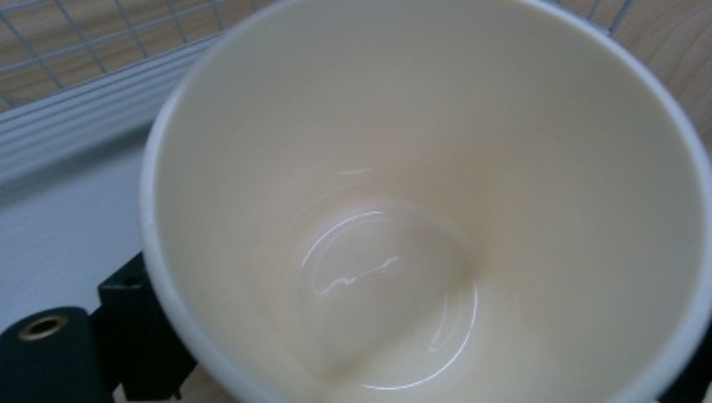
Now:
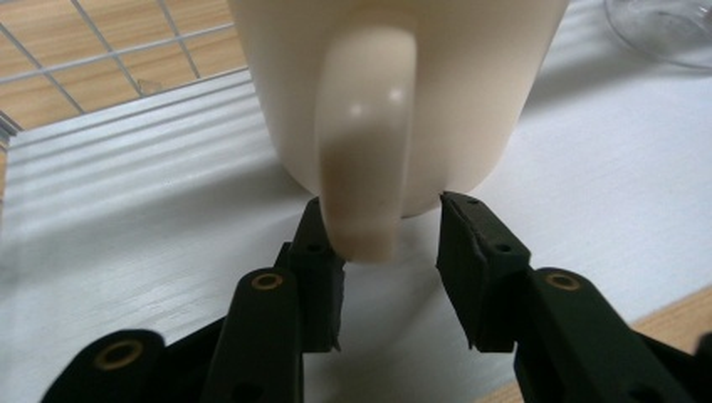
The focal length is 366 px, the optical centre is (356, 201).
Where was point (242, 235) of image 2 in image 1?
[100, 182]
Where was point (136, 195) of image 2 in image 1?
[16, 171]
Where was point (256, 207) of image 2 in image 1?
[109, 163]
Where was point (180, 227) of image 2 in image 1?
[53, 185]
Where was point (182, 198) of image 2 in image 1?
[53, 167]
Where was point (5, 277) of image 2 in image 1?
out of view
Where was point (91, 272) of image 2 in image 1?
out of view
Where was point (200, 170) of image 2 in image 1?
[67, 148]
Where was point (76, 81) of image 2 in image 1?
out of view
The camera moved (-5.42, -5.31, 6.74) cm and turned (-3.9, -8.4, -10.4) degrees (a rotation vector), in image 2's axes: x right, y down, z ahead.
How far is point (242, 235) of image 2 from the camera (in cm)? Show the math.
Match in image 1: (100, 182)
Lens distortion: small
Without the rotation = (100, 182) rotated by (3.9, 8.4, 10.4) degrees = (180, 122)
Shift in y = 122 − 235 = -113 px
Pixels from centre = 122 − 201 = -79 px
Depth = (focal length × move down − pixels from centre × move ahead) / shift = (366 × (-5.31) − (-79) × 6.74) / (-113) = (-1943.46 − (-532.46)) / (-113) = -1411 / (-113) = 12.5 cm
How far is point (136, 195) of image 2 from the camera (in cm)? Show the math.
Match in image 1: (16, 171)
Lens distortion: small
Without the rotation = (16, 171) rotated by (3.9, 8.4, 10.4) degrees = (113, 100)
Shift in y = 100 − 195 = -95 px
Pixels from centre = 100 − 201 = -101 px
Depth = (focal length × move down − pixels from centre × move ahead) / shift = (366 × (-5.31) − (-101) × 6.74) / (-95) = (-1943.46 − (-680.74)) / (-95) = -1262.72 / (-95) = 13.3 cm
